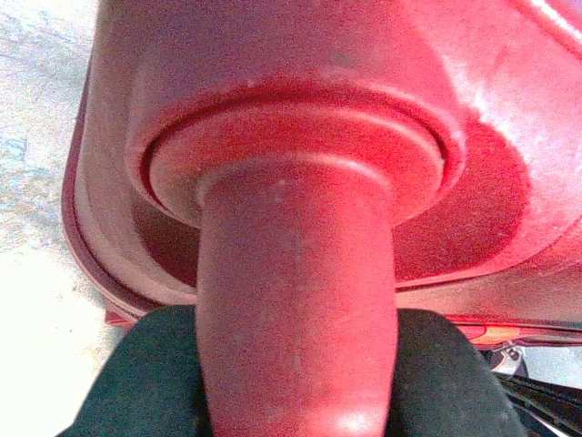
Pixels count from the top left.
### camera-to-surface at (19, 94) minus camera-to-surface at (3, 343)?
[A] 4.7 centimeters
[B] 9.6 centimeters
A

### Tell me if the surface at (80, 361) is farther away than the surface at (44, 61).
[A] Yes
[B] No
B

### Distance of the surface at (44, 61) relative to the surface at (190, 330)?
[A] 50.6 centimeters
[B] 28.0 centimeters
B

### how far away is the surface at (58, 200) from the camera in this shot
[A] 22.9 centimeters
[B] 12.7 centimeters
A

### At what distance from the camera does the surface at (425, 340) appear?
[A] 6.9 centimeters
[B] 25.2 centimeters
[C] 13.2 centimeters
A

